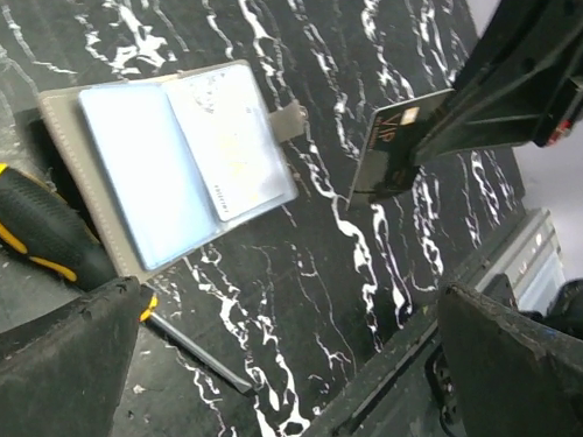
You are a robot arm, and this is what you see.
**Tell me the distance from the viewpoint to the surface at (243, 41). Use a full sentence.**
The photo places the surface at (243, 41) at a depth of 14.3 inches.

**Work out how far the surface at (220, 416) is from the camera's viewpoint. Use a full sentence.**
The camera is separated from the surface at (220, 416) by 12.0 inches.

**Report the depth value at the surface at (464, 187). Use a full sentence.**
The z-distance from the camera to the surface at (464, 187) is 22.4 inches.

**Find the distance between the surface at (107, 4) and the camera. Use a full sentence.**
Looking through the camera, the surface at (107, 4) is about 11.6 inches away.

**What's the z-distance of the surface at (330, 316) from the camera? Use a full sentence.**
The range from the camera to the surface at (330, 316) is 15.1 inches.

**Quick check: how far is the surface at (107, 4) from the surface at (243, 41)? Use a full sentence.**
Taking depth into account, the surface at (107, 4) and the surface at (243, 41) are 4.0 inches apart.

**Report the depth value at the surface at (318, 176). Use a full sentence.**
The camera is separated from the surface at (318, 176) by 15.7 inches.

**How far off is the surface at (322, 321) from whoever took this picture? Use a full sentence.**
The distance between the lens and the surface at (322, 321) is 14.8 inches.

